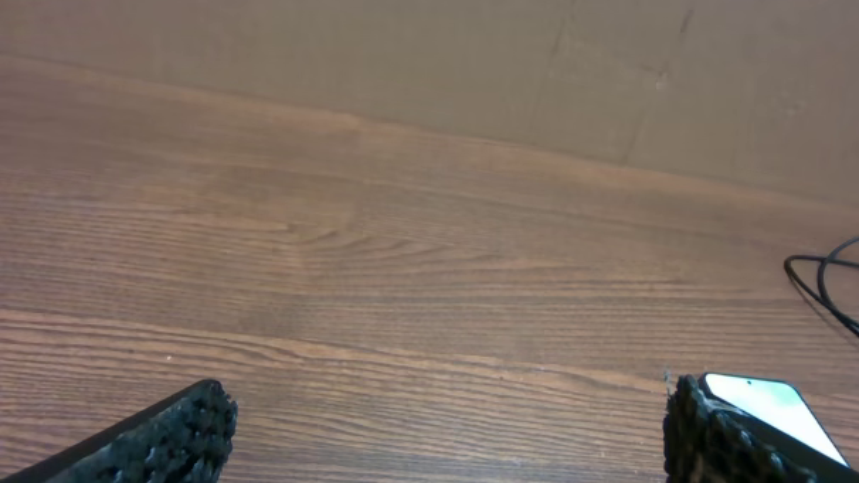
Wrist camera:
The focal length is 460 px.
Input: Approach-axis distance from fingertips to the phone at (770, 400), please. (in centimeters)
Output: 17.1 centimeters.
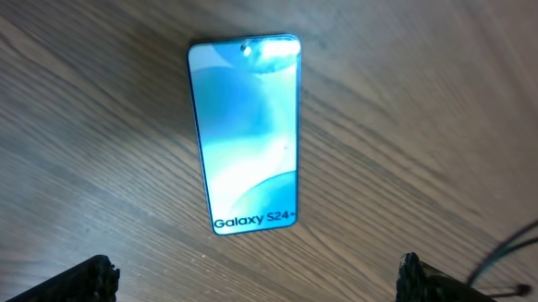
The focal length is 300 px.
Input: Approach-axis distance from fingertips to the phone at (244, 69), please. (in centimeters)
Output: 13.8 centimeters.
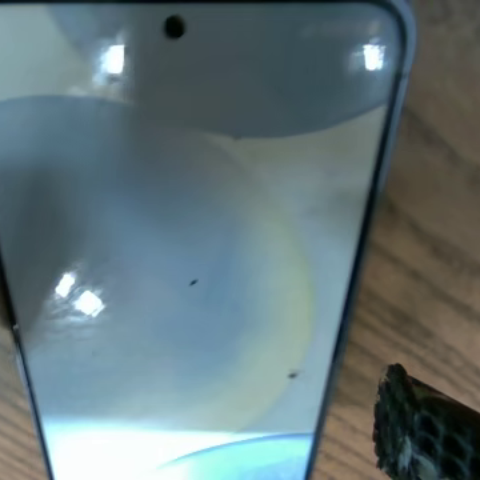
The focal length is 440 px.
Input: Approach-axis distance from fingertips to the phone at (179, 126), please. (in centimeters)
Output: 0.6 centimeters.
